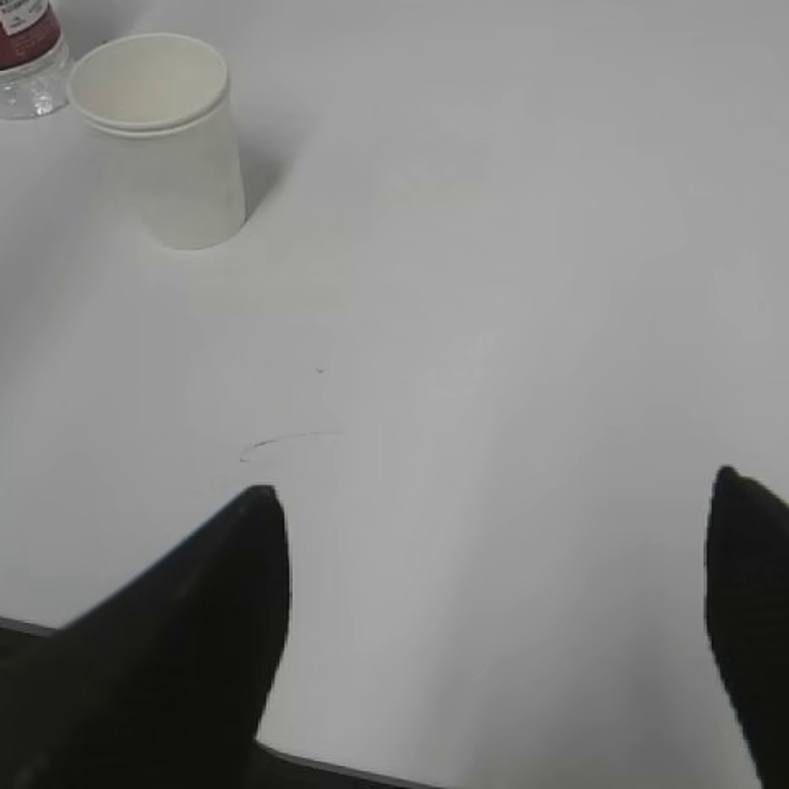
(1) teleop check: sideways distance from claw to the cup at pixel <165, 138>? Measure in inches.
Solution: 5.8 inches left
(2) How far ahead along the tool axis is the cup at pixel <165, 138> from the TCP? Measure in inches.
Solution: approximately 11.4 inches
